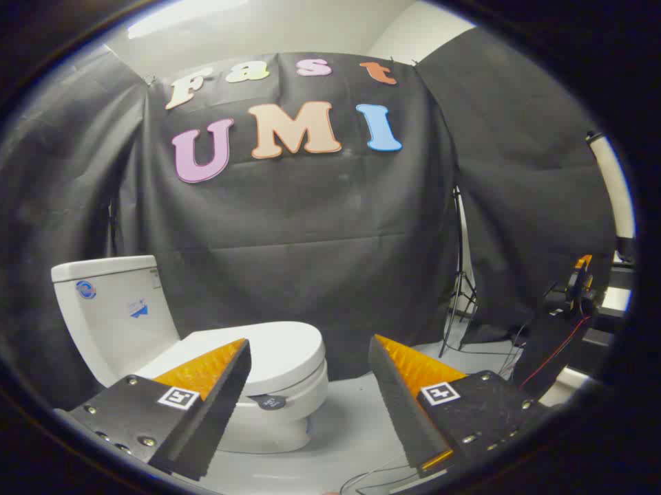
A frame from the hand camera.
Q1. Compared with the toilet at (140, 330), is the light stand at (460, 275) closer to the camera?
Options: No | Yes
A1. No

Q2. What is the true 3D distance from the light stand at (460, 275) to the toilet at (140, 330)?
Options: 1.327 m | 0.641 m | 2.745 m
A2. 1.327 m

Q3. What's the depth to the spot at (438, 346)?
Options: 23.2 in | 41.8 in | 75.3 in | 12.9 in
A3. 41.8 in

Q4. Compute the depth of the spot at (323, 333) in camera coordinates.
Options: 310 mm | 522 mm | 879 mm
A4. 879 mm

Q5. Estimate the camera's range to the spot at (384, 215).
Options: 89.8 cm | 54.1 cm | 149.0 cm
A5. 89.8 cm

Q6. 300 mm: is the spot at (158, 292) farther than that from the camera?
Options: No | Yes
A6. Yes

